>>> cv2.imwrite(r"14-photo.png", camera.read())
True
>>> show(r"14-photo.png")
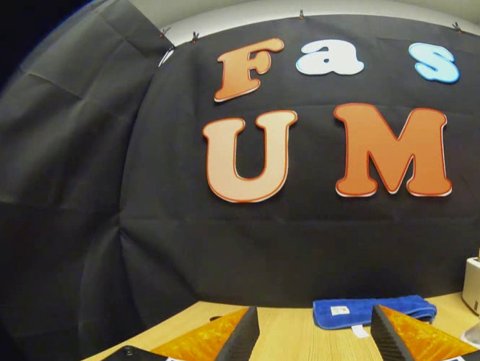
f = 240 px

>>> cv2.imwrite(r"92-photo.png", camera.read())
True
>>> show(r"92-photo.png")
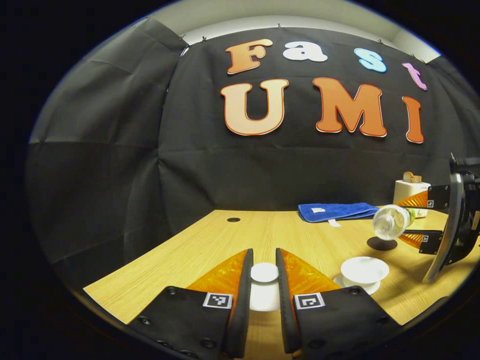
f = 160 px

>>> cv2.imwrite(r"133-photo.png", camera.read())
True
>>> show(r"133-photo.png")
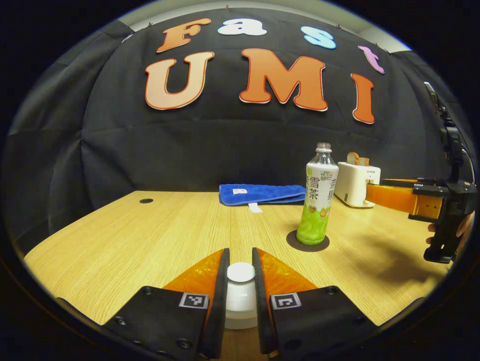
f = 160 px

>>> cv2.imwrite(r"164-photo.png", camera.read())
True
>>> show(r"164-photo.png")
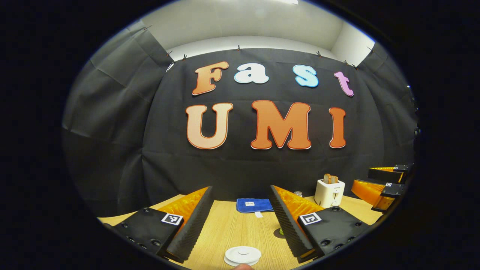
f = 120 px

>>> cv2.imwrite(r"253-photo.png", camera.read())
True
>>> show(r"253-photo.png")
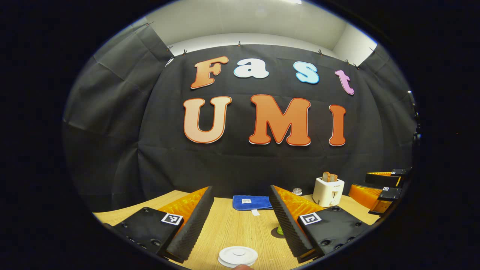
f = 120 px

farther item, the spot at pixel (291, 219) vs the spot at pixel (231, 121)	the spot at pixel (231, 121)
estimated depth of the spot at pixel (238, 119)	26.6 inches
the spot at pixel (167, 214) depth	2.5 inches
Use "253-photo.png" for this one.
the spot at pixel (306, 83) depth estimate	25.9 inches
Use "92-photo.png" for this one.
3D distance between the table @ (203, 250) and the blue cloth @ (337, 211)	22.3 inches
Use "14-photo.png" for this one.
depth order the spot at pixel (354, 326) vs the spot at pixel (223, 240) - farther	the spot at pixel (223, 240)
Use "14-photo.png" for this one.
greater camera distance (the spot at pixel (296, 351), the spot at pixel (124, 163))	the spot at pixel (124, 163)
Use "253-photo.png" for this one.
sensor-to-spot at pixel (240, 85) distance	27.4 inches
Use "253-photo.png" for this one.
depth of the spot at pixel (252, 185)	25.9 inches
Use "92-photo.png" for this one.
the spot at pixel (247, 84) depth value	25.3 inches
